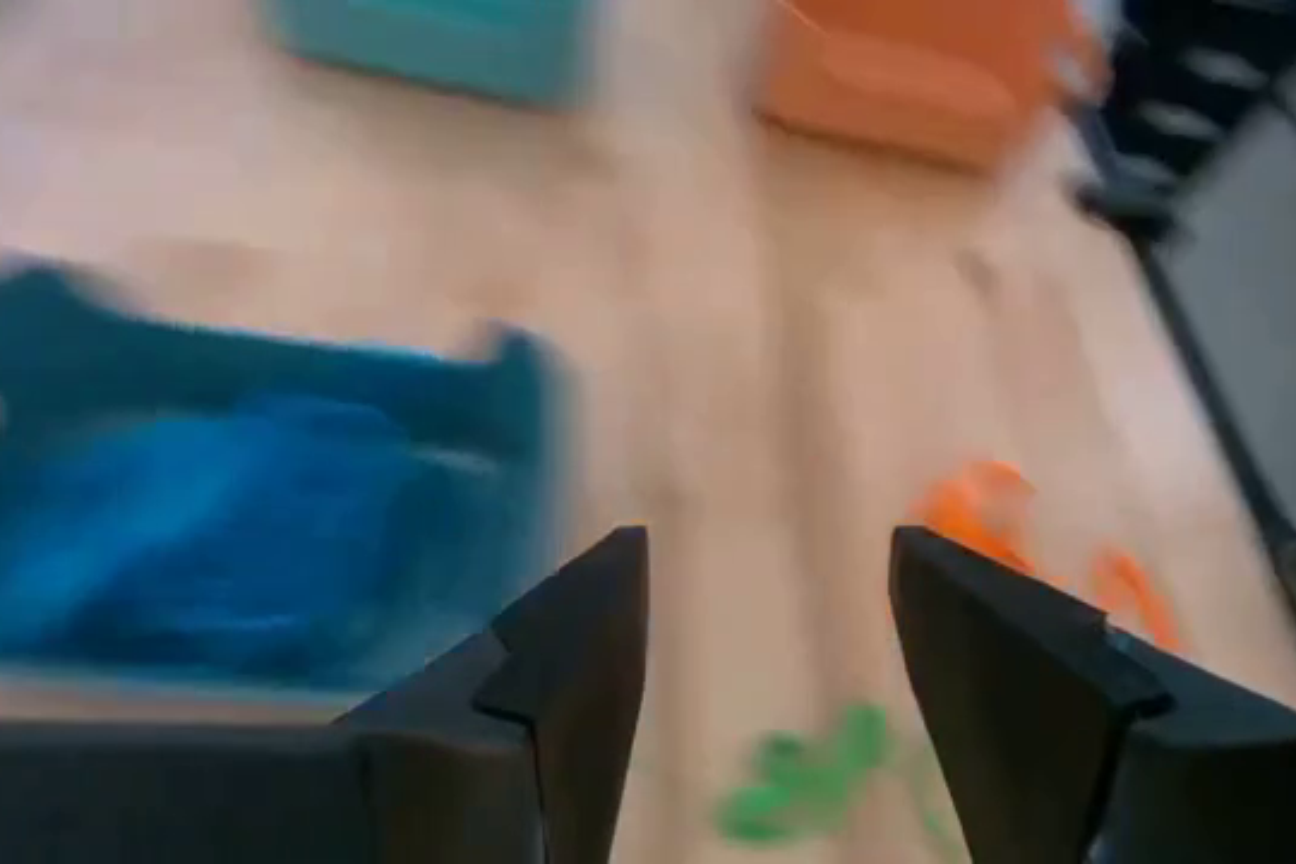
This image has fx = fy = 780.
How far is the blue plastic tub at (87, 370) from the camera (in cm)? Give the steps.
Real size ≈ 9.6 cm
Edges: (217, 686), (252, 335)
Size in pixels = √((252 − 217)² + (686 − 335)²) = 353 px
Depth = focal length × real size / size in pixels = 780 × 9.6 / 353 = 21.2 cm
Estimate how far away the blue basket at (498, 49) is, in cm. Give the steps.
Real size ≈ 12.2 cm
Edges: (303, 52), (586, 52)
Size in pixels = 586 − 303 = 283 px
Depth = focal length × real size / size in pixels = 780 × 12.2 / 283 = 33.6 cm
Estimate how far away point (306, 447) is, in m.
0.205
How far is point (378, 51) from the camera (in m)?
0.327
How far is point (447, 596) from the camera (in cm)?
22.3
